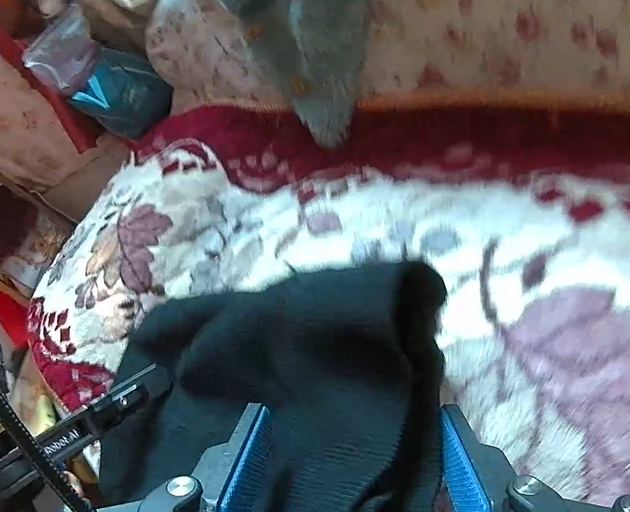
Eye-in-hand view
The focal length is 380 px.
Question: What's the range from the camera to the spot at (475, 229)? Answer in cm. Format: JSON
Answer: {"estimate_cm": 22.4}

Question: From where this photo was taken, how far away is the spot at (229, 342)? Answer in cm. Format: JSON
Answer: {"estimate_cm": 17.2}

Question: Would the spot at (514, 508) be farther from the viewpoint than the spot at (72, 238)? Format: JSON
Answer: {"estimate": false}

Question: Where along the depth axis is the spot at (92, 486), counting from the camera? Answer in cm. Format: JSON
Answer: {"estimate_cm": 55.5}

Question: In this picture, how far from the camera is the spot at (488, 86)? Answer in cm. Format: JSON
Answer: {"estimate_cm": 28.9}

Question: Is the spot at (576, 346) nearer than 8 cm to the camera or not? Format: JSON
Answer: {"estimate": false}

